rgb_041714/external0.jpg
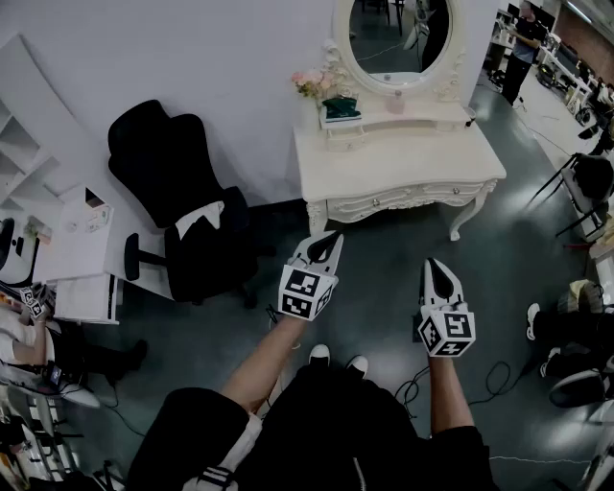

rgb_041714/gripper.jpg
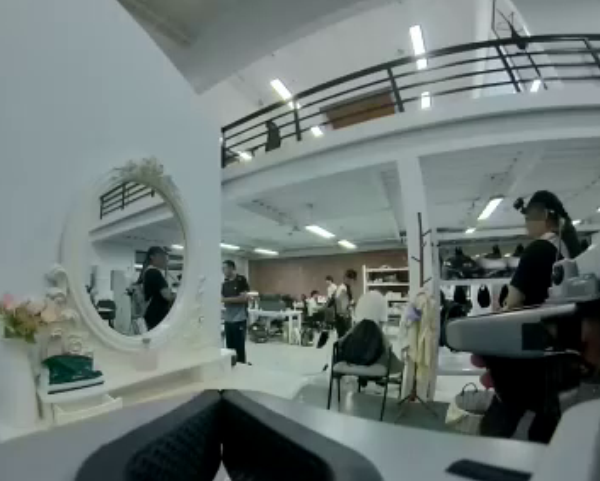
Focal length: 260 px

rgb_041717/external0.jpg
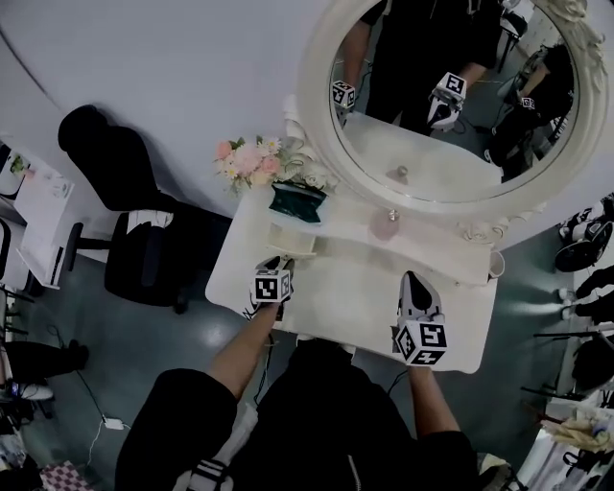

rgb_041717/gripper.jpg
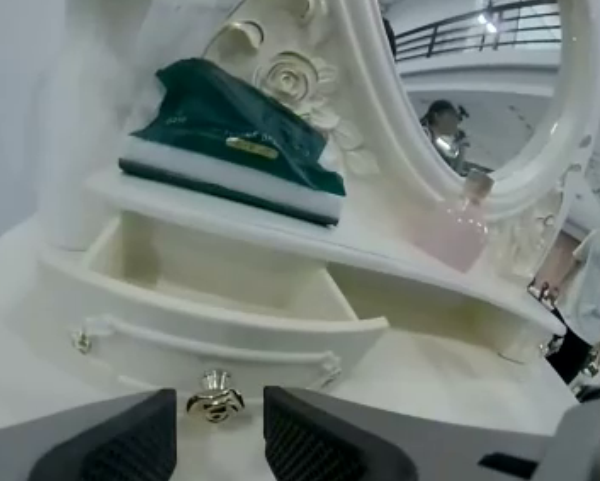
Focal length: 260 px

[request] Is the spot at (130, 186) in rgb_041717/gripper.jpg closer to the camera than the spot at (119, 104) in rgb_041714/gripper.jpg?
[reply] Yes.
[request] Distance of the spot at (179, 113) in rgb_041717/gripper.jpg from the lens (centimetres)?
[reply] 16.2
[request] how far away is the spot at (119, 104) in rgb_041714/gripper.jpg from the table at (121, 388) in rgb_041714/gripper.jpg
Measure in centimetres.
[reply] 100.4
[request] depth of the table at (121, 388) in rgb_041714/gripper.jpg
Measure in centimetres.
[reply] 52.6
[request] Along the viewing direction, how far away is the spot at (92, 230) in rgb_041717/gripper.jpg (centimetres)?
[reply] 18.1
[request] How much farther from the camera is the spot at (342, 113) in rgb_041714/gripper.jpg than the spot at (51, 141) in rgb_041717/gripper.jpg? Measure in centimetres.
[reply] 321.8
